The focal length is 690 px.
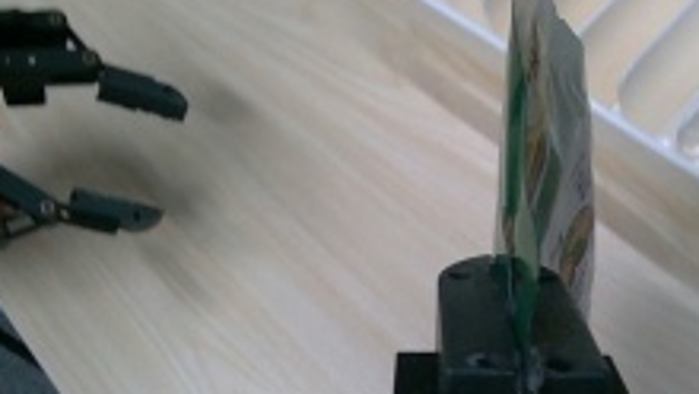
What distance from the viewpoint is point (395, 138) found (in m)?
0.35

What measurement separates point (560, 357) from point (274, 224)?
11.42 inches

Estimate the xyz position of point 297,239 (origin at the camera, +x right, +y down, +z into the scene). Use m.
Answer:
(-0.025, 0.022, 0.352)

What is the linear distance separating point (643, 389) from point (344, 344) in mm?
133

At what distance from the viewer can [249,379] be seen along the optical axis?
0.33m

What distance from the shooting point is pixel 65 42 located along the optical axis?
346mm

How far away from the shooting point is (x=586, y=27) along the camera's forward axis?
10.39 inches

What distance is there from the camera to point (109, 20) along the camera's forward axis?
0.48 meters

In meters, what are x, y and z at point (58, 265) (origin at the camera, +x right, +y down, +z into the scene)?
(-0.164, 0.040, 0.410)

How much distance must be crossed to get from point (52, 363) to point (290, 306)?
0.14 m

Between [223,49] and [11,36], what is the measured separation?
0.13 meters

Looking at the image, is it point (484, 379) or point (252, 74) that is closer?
point (484, 379)

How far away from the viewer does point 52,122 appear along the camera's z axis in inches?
18.34

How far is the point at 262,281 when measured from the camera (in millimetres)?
350

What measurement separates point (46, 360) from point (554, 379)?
0.37m

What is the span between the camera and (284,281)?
34.5 cm

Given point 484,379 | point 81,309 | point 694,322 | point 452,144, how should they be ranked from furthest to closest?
point 81,309
point 452,144
point 694,322
point 484,379

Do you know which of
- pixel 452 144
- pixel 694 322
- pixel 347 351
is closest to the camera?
pixel 694 322

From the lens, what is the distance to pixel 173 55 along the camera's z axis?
1.464ft

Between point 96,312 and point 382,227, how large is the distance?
6.60 inches

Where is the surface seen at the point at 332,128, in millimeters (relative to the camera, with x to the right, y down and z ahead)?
(-8, -35, 372)

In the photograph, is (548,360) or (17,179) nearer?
(548,360)

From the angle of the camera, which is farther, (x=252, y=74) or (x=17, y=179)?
(x=252, y=74)
